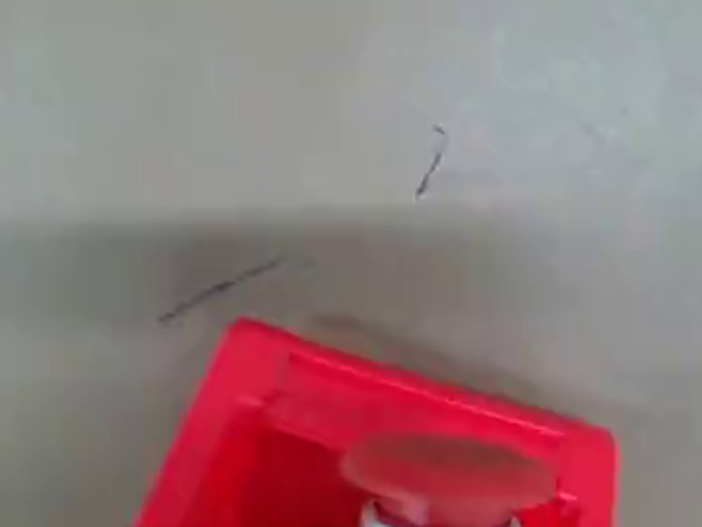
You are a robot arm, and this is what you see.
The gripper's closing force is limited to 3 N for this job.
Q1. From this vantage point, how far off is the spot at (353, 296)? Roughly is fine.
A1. 24 cm.

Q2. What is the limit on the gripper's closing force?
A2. 3 N

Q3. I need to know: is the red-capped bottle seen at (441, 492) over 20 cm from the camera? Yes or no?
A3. No.

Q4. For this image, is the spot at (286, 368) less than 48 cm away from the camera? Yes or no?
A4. Yes.

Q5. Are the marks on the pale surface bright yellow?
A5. No, the marks on the pale surface are dark.

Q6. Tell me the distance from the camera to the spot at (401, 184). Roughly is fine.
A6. 23 cm.

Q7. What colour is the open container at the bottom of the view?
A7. Bright red

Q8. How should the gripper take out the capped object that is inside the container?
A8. Grasp it gently around the cap and lift it straight up so it clears the container's sides.

